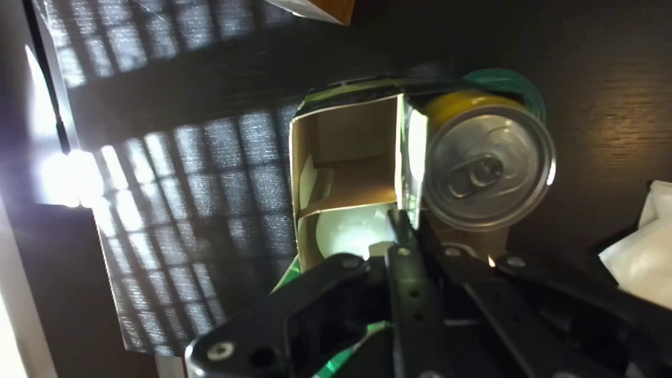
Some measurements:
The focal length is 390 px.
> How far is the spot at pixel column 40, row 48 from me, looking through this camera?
I'd estimate 71.7 cm.
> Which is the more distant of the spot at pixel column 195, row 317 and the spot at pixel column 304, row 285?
The spot at pixel column 195, row 317.
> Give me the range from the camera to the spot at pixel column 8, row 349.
85.9 cm from the camera.
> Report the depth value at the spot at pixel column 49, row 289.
Looks like 91.1 cm.
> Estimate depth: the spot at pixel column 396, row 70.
It's roughly 32.3 cm from the lens.
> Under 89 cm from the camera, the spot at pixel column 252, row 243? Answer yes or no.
Yes
